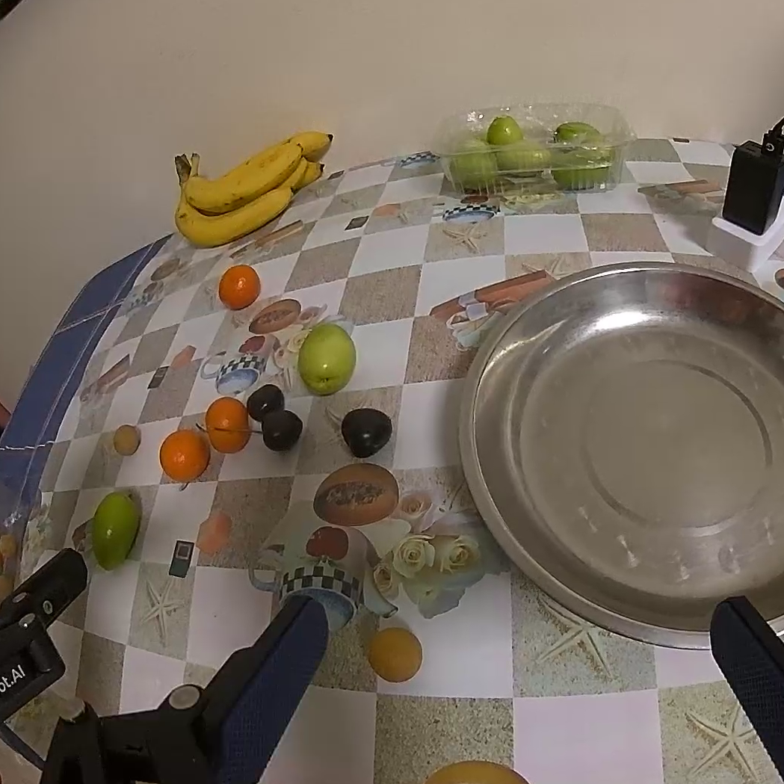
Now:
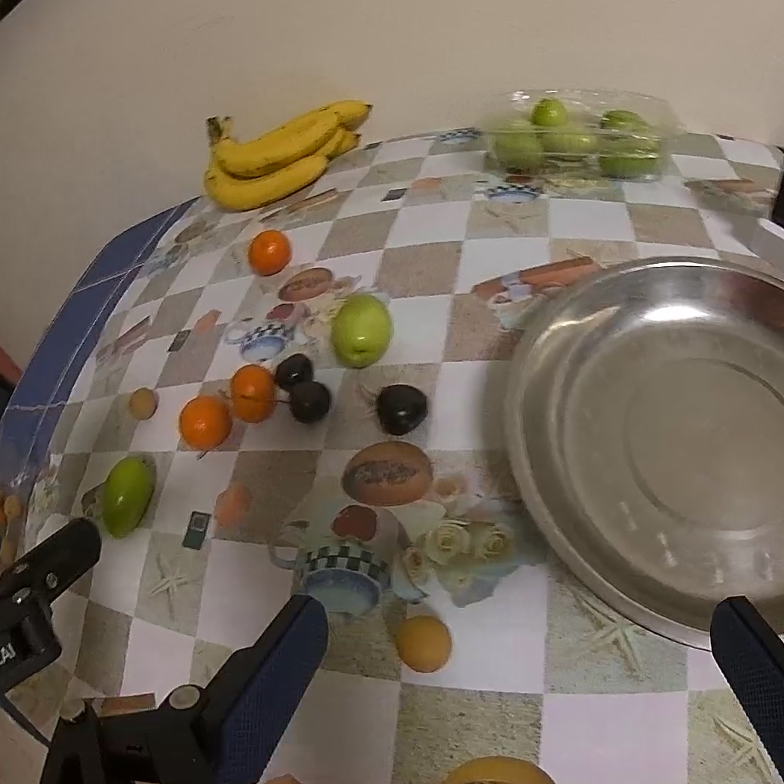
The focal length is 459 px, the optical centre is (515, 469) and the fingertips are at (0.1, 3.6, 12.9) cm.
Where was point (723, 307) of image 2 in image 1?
[673, 308]
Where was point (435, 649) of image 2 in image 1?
[406, 659]
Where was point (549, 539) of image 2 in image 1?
[506, 549]
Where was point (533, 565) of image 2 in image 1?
[496, 574]
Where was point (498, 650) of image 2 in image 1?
[467, 657]
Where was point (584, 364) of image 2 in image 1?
[538, 375]
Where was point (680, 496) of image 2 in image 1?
[639, 497]
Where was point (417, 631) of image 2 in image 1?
[388, 643]
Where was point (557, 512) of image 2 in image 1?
[514, 521]
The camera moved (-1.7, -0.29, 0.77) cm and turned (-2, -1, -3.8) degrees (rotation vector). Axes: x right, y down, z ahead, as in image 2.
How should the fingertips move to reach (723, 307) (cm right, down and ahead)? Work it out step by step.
Match in image 1: (673, 308)
Lens distortion: too large to triangulate
Depth ≈ 26.7 cm
Right of the camera ≈ 13.7 cm
Down from the camera ≈ -10.7 cm
Offset = (right, down, depth) - fingertips = (13.7, -10.7, 26.7) - (0.1, 3.6, 12.9) = (13.6, -14.3, 13.8) cm
Would closing now pinch that exact spot? no
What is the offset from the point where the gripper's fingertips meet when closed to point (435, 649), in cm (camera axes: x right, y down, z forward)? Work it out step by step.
Match in image 1: (406, 659)
Lens distortion: too large to triangulate
Depth ≈ 18.5 cm
Right of the camera ≈ -3.5 cm
Down from the camera ≈ 7.8 cm
Offset = (right, down, depth) - fingertips = (-3.5, 7.8, 18.5) - (0.1, 3.6, 12.9) = (-3.6, 4.2, 5.6) cm
Would closing now pinch that exact spot? no
